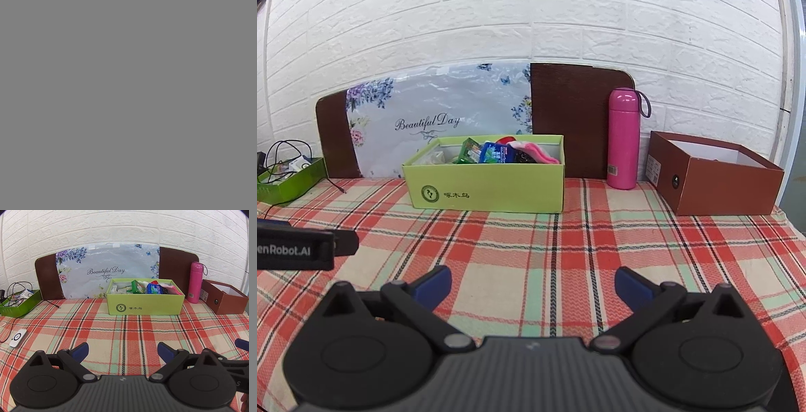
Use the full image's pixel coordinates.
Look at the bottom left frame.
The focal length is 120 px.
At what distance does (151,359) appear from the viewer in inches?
10.90

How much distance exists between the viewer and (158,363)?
26.4 centimetres

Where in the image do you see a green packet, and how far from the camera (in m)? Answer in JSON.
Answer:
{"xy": [137, 287], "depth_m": 0.425}

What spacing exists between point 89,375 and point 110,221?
542 millimetres

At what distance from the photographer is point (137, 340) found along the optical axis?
33.2 cm

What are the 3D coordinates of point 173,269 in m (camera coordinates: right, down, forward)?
(0.236, -0.211, 0.470)

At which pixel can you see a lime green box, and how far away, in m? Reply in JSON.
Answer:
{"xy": [145, 305], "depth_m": 0.399}

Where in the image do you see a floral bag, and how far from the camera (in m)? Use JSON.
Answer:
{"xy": [107, 272], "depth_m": 0.495}

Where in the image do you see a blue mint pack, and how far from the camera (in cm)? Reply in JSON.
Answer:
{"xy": [153, 288], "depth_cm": 38.4}

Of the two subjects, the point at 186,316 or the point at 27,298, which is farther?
the point at 27,298

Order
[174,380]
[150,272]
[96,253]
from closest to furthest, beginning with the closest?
[174,380] < [96,253] < [150,272]

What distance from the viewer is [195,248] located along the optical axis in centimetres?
41.5

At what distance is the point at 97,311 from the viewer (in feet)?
1.495

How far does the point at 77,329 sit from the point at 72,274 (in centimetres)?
28.7

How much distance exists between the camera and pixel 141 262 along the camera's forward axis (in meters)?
0.462

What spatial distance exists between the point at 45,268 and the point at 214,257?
90.8 cm

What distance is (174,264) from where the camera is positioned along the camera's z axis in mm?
456

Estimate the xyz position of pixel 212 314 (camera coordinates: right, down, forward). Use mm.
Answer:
(408, -3, 408)

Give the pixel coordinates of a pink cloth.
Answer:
(174, 289)

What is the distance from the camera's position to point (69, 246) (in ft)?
1.436

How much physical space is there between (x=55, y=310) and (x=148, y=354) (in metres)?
0.440

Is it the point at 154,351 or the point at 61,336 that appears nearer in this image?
the point at 154,351
